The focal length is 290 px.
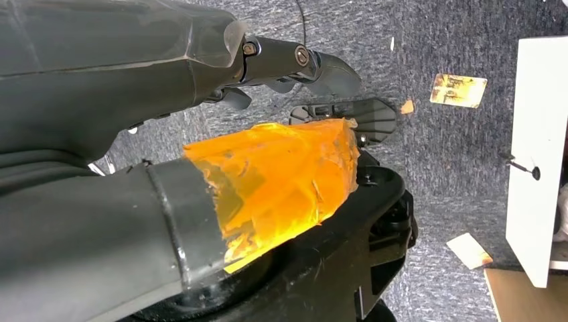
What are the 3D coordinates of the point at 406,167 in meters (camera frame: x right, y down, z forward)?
(0.278, 0.009, 0.658)

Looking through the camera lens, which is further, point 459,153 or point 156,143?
point 156,143

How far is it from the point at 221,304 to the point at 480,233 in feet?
2.298

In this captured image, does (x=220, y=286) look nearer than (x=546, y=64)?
Yes

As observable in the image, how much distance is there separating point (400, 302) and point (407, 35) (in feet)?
2.262

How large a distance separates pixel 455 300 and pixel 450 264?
0.114 metres

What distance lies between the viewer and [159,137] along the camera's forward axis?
869mm

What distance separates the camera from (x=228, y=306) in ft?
0.498

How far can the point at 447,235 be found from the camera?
68.5 cm

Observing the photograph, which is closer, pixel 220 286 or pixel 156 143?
pixel 220 286

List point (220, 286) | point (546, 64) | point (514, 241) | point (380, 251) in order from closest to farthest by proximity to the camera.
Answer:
point (220, 286)
point (380, 251)
point (546, 64)
point (514, 241)

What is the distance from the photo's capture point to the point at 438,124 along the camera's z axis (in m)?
0.600

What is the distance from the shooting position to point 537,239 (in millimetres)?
490

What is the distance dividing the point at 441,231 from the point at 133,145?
90.8 cm

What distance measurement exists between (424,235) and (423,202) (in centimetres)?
9.2

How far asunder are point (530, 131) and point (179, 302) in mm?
594

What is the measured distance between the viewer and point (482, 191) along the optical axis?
61.9 centimetres

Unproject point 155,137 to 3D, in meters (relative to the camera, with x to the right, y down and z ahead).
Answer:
(-0.390, -0.078, 0.873)

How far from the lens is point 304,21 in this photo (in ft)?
2.039

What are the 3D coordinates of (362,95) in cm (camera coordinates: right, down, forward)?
(17.1, -14.7, 63.2)

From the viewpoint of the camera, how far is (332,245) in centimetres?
19.4

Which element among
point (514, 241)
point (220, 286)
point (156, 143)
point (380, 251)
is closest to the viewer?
point (220, 286)

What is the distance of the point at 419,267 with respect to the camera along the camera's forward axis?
74.4cm
